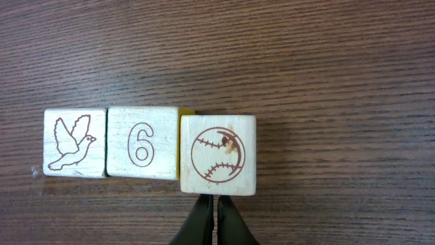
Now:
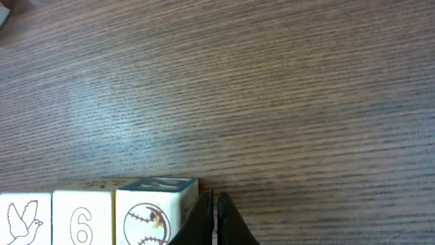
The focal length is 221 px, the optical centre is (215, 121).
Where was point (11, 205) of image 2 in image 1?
[59, 120]
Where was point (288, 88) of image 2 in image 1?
[360, 25]
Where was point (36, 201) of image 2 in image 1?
[88, 116]
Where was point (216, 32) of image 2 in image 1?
out of view
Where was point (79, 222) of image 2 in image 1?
[138, 139]
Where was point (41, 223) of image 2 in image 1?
[94, 139]
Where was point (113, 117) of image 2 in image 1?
[162, 46]
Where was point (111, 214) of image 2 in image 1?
[177, 131]
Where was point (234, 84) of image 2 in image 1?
[301, 17]
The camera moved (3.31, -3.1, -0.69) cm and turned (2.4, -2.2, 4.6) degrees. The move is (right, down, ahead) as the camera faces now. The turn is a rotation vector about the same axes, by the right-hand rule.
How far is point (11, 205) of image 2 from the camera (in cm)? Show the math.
In image 1: (59, 120)
Lens distortion: small
With the camera's turn undone = (59, 120) rotated by (-2.4, 2.2, -4.6) degrees = (72, 141)
Parallax in y = 141 − 205 = -64 px
Pixels from centre = 141 − 121 = 20 px
Depth = (focal length × move down − pixels from centre × move ahead) / parallax = (221 × (-3.1) − 20 × (-0.69)) / (-64) = (-685.1 − (-13.8)) / (-64) = -671.3 / (-64) = 10.5 cm
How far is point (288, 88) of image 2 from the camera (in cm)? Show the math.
In image 1: (360, 25)
Lens distortion: small
With the camera's turn undone = (360, 25) rotated by (-2.4, 2.2, -4.6) degrees = (362, 22)
Parallax in x = 362 − 288 = 74 px
Pixels from centre = 362 − 215 = 147 px
Depth = (focal length × move right − pixels from centre × move ahead) / parallax = (221 × 3.31 − 147 × (-0.69)) / 74 = (731.51 − (-101.43)) / 74 = 832.94 / 74 = 11.3 cm
